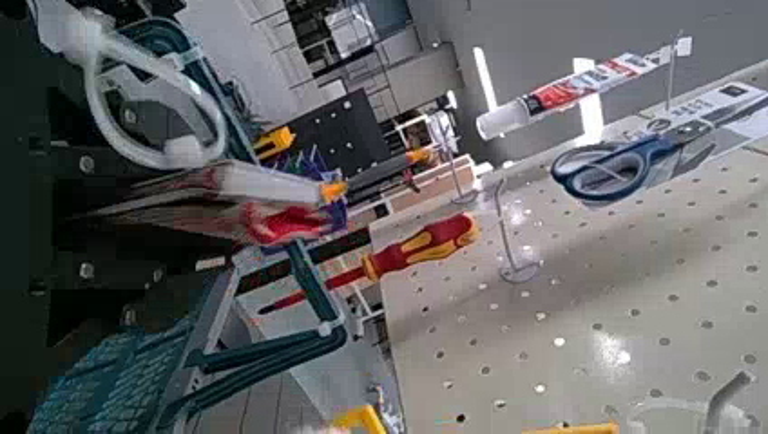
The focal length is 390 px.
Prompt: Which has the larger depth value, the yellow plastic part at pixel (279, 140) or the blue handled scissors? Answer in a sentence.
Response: Between the yellow plastic part at pixel (279, 140) and the blue handled scissors, the more distant from the lens is the yellow plastic part.

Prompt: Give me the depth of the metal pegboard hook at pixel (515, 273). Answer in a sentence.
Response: Relative to the camera, the metal pegboard hook at pixel (515, 273) sits at a depth of 361 mm.

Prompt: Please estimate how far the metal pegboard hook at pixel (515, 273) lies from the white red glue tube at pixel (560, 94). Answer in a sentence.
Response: Between the metal pegboard hook at pixel (515, 273) and the white red glue tube at pixel (560, 94), the distance is 233 mm.

